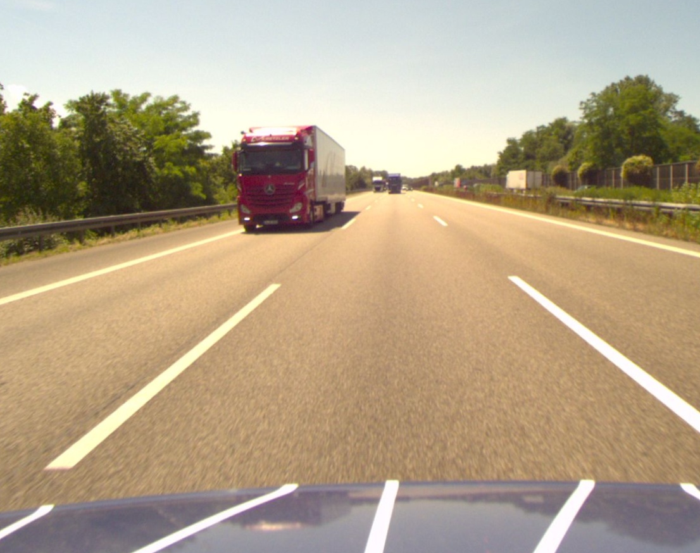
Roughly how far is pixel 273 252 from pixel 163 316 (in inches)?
270

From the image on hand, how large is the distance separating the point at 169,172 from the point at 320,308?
27140 mm

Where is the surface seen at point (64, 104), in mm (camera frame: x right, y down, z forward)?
(-17733, -10892, 36294)

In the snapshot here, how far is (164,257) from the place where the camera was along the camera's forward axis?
48.3 ft

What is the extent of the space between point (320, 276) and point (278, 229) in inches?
482

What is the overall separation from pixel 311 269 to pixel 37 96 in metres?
23.3

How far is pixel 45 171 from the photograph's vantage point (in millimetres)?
22338

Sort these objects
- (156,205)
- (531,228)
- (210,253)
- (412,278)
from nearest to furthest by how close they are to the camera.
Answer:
1. (412,278)
2. (210,253)
3. (531,228)
4. (156,205)

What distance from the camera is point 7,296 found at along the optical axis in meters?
10.3

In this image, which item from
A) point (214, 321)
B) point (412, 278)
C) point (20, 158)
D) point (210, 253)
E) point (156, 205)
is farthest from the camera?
point (156, 205)

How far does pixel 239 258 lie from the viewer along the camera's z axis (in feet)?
46.1

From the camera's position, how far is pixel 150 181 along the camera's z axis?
34798 mm

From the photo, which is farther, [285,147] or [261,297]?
[285,147]

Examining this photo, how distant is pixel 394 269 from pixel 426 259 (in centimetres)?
151

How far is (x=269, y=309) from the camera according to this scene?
8124 mm

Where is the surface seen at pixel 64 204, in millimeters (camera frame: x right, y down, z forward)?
(-10511, -2791, 22055)

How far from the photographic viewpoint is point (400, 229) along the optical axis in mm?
20143

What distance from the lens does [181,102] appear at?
39.3 metres

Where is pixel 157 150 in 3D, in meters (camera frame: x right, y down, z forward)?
(-11.90, -7.98, 36.19)

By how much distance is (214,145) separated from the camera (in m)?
40.6

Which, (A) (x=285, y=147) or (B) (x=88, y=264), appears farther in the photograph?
(A) (x=285, y=147)

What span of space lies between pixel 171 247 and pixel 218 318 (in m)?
10.3

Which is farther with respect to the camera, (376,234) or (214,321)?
(376,234)
